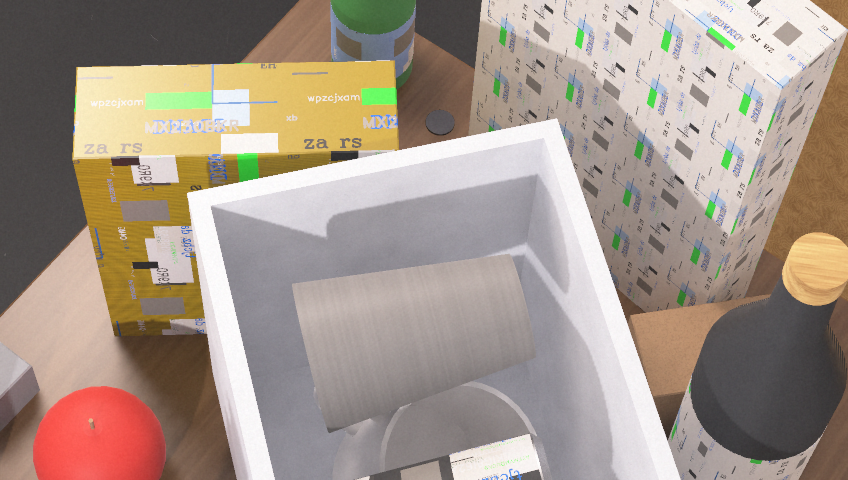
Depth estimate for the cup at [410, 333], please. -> 0.965 m
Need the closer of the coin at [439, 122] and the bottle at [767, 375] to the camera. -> the bottle
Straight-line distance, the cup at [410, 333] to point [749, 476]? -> 0.211 m
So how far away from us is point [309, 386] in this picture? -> 1.192 m
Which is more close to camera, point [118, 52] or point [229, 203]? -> point [229, 203]
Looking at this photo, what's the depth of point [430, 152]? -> 1.022 m
